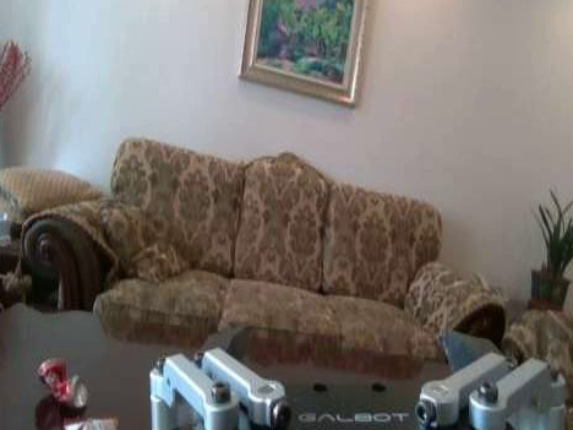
Of the two, the spot at pixel column 364, row 348 and the spot at pixel column 307, row 65, the one nearest the camera is the spot at pixel column 364, row 348.
The distance from the camera to the spot at pixel column 364, row 368 is 4 feet.
The distance between the lens and the spot at pixel column 187, row 173 is 8 feet.
